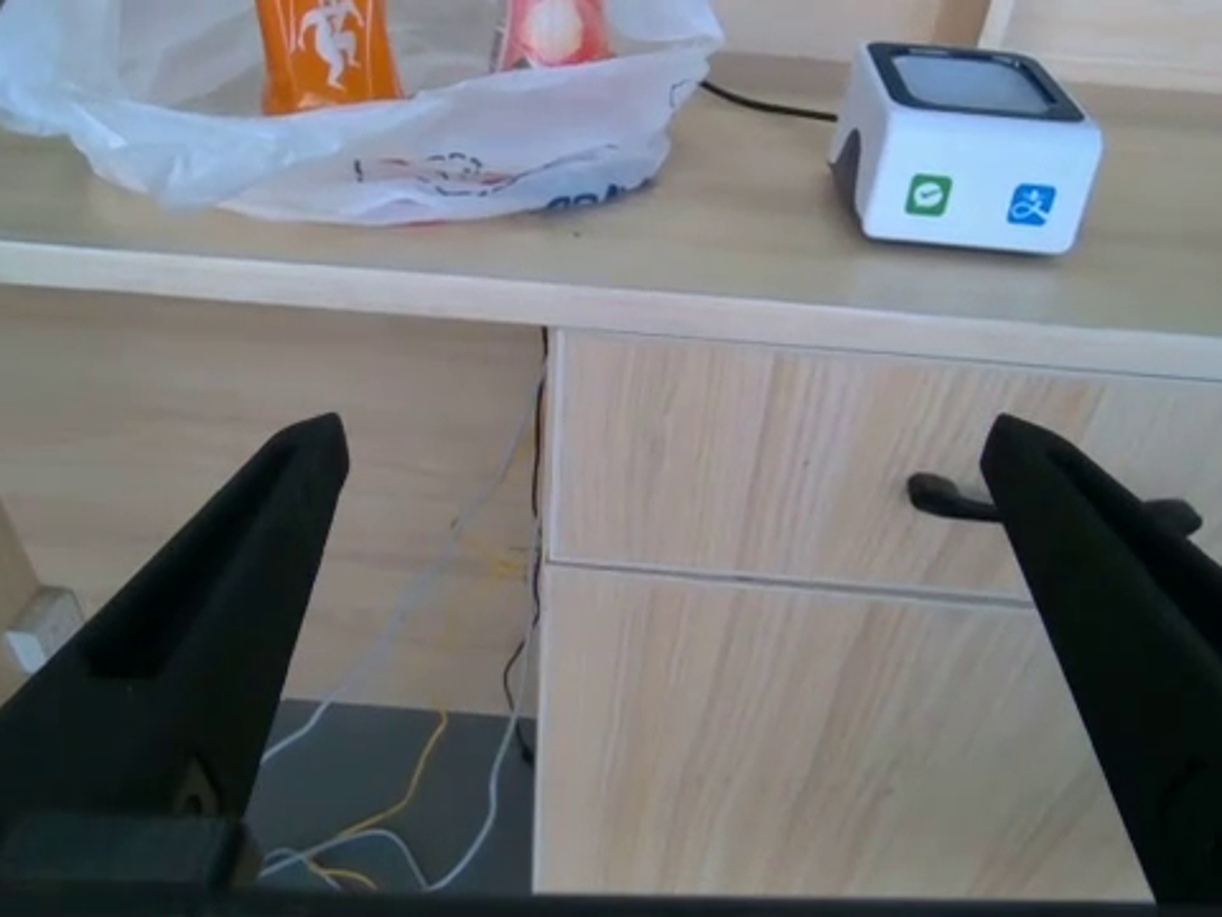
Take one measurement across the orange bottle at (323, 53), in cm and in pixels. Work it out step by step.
Actual span ~ 5.5 cm
Opposite edges: (265, 57), (390, 50)
Span in the image = sqrt((390 - 265)**2 + (57 - 50)**2) = 125 px
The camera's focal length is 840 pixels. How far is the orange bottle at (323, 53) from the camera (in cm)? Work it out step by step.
Depth = focal length * actual span / span in the image = 840 * 5.5 / 125 = 37.0 cm
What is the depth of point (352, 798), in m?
1.105
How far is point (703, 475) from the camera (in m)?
0.378
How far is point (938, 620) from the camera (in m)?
0.432
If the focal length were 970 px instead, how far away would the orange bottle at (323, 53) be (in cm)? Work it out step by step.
Depth = focal length * actual span / span in the image = 970 * 5.5 / 125 = 42.7 cm
